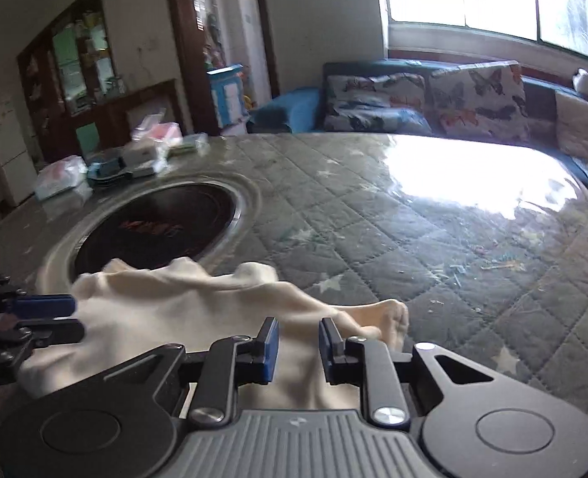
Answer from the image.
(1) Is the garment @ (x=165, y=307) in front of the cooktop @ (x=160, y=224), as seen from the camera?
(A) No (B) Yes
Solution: (B)
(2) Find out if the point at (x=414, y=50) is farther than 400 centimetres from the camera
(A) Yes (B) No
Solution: (B)
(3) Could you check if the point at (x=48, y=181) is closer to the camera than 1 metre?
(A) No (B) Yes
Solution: (B)
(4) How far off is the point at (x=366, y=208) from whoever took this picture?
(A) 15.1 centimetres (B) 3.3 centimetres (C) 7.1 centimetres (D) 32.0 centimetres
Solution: (D)
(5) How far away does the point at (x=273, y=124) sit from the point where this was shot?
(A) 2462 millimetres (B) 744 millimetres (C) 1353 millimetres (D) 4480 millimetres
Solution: (C)
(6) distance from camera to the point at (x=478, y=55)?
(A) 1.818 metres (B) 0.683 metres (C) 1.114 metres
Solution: (A)
